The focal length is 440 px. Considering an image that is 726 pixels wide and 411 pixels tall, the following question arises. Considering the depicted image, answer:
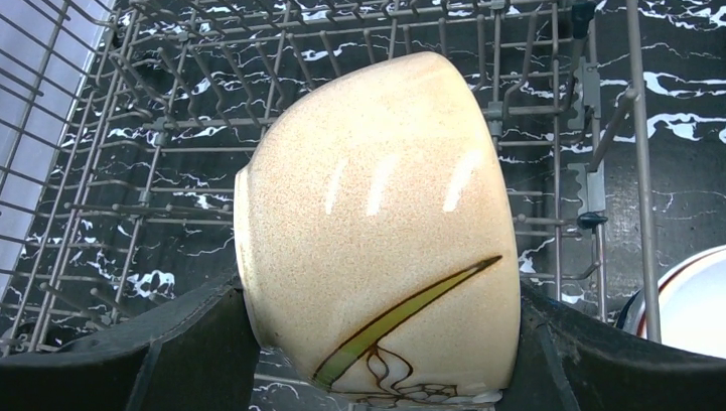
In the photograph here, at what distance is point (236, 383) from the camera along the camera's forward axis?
0.374 feet

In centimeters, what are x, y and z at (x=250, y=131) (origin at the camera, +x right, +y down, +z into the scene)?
(-11.2, -7.4, 44.0)

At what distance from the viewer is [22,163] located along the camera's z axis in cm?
49.0

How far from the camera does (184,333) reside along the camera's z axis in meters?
0.085

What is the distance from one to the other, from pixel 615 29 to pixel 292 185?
1.259 feet

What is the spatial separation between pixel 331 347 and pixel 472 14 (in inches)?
15.59

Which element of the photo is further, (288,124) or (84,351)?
(288,124)

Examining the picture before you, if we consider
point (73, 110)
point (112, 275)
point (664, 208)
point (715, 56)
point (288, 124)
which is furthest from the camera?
point (73, 110)

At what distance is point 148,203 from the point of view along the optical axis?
0.437 meters

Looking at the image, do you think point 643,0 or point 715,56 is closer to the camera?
point 715,56

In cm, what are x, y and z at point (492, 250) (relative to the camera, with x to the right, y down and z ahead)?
(2.8, 1.0, 9.2)

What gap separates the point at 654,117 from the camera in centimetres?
33.3

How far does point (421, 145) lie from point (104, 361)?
0.070 meters

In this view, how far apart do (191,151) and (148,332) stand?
1.308ft

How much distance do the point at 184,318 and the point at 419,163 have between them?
59mm

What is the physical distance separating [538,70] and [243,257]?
13.65 inches

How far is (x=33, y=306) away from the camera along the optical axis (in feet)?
1.419

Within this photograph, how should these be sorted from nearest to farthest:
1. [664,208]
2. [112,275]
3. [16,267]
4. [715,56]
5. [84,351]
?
[84,351] → [664,208] → [715,56] → [112,275] → [16,267]

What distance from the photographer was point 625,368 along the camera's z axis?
0.192ft

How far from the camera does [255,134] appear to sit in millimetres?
437

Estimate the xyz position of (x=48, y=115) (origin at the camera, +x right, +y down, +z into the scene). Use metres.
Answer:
(-0.361, -0.103, 0.511)

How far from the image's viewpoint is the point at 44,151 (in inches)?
19.84
